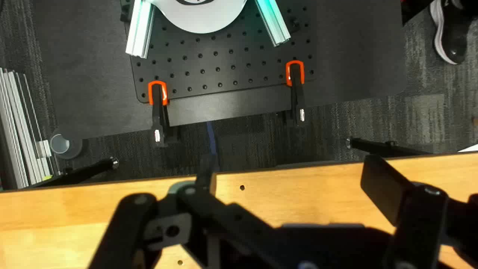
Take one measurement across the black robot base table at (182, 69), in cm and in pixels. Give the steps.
Real span ~ 59.0 cm
Opposite edges: (46, 69), (404, 69)
Span in the image = 404 - 46 = 358 px
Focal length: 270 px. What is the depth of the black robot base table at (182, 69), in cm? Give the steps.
Distance from the camera = focal length * real span / span in the image = 270 * 59.0 / 358 = 44.5 cm
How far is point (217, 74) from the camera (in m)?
0.446
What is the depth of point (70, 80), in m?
0.456
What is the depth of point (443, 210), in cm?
10.2
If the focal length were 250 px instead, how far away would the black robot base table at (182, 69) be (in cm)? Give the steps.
Distance from the camera = focal length * real span / span in the image = 250 * 59.0 / 358 = 41.2 cm
